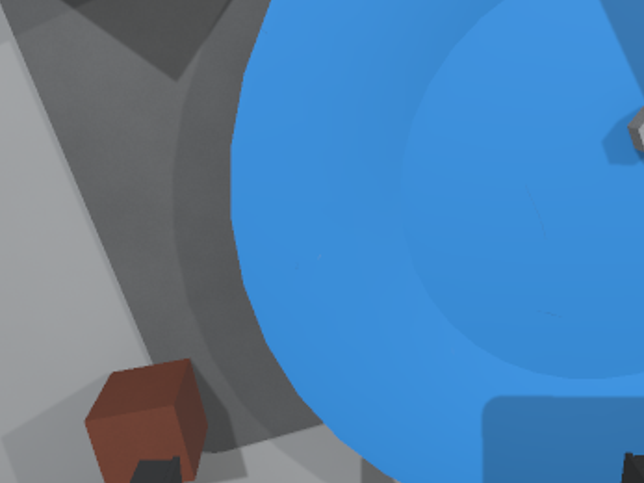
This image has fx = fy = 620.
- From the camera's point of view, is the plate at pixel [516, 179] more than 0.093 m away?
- yep
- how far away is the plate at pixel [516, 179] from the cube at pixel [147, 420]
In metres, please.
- 0.129 m
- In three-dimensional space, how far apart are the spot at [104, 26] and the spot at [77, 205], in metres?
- 0.054 m
